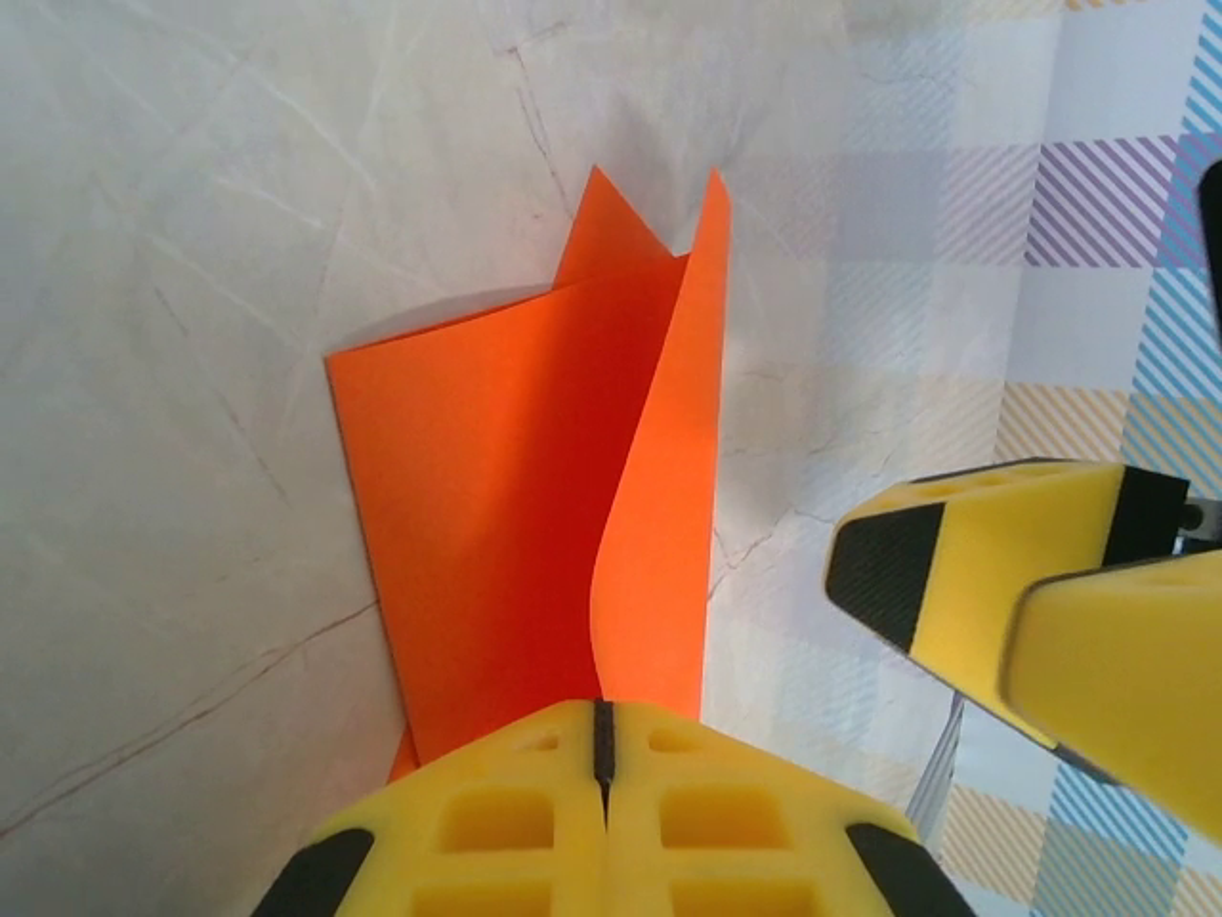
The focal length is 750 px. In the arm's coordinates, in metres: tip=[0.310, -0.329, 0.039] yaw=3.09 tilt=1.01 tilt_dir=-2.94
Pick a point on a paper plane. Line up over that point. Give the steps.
Paper plane: at (518, 518)
Going straight down, the gripper lands at: (490, 700)
Gap right in the picture: about 0.007 m
Gap up in the picture: about 0.024 m
Picture right, in the arm's axes = (cos(yaw), sin(yaw)) = (cos(3.09), sin(3.09)) = (-0.999, 0.052)
Picture up, in the arm's axes = (-sin(yaw), cos(yaw)) = (-0.052, -0.999)
Move = gap right * picture right + gap up * picture up = 0.007 * (-0.999, 0.052) + 0.024 * (-0.052, -0.999) = (-0.008, -0.024) m
New position = tip + move = (0.310, -0.329) + (-0.008, -0.024) = (0.302, -0.353) m
Distance to move = sqrt((-0.008)^2 + (-0.024)^2) = 0.025 m
Lined up before moving (within 0.02 m)? 0.025 >= 0.02, so no
